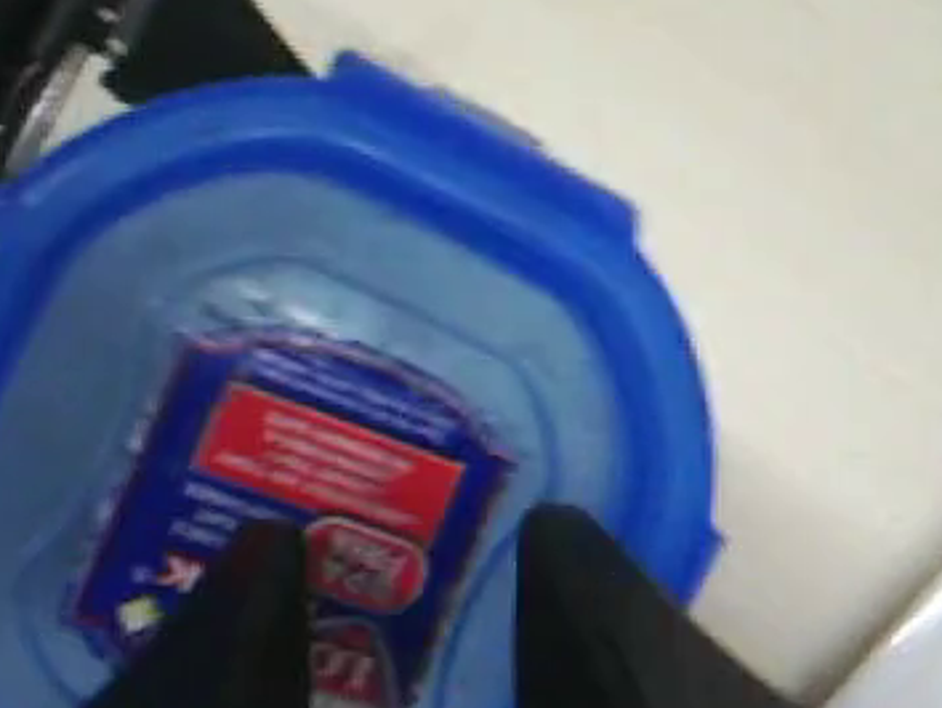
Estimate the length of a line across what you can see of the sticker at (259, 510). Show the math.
True size ~ 3.3 cm
Endpoints: (133, 460), (457, 590)
Size in the image = sqrt((457 - 133)**2 + (590 - 460)**2) = 349 px
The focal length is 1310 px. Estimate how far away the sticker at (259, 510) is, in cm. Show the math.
Depth = focal length * true size / size in the image = 1310 * 3.3 / 349 = 12.4 cm
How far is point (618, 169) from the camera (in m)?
0.31
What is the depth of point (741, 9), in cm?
31.2
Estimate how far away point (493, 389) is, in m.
0.13
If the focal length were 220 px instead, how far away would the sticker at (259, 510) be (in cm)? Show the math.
Depth = focal length * true size / size in the image = 220 * 3.3 / 349 = 2.1 cm
